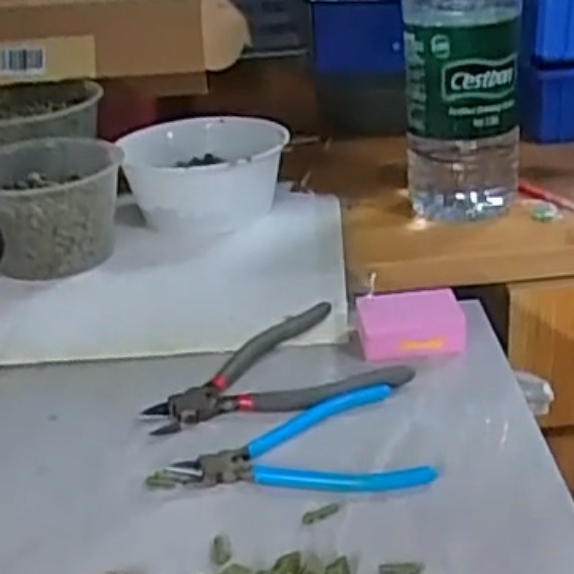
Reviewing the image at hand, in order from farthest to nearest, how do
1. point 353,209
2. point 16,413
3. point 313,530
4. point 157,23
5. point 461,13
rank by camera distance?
point 157,23 → point 353,209 → point 461,13 → point 16,413 → point 313,530

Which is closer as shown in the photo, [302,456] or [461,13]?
[302,456]

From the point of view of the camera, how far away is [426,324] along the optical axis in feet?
2.070

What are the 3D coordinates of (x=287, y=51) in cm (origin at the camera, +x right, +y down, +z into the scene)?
(0.1, -33.4, 127.3)

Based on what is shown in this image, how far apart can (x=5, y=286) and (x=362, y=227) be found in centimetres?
32.3

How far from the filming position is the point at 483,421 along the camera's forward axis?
0.549 m

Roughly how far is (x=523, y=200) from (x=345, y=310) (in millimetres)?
246

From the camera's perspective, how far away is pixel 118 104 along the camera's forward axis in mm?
1027

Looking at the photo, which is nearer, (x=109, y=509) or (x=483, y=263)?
(x=109, y=509)

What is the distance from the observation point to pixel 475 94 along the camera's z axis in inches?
30.21

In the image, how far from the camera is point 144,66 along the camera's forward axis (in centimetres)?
111.3

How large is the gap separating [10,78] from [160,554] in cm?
67.2

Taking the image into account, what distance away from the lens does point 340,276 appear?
738 millimetres

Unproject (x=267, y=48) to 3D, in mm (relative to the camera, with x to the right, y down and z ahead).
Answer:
(-28, -337, 1267)

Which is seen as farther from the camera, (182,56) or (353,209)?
(182,56)

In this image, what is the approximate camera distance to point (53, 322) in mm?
711

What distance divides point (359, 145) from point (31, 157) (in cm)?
39.5

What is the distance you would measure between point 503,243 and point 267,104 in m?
0.499

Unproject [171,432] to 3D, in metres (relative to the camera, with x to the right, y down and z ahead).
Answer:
(-0.075, 0.095, 0.579)

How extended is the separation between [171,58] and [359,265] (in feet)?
1.540

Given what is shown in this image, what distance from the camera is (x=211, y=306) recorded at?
0.718 m

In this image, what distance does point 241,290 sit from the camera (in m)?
0.726

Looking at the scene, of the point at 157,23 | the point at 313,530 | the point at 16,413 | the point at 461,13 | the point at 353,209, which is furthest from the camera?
the point at 157,23
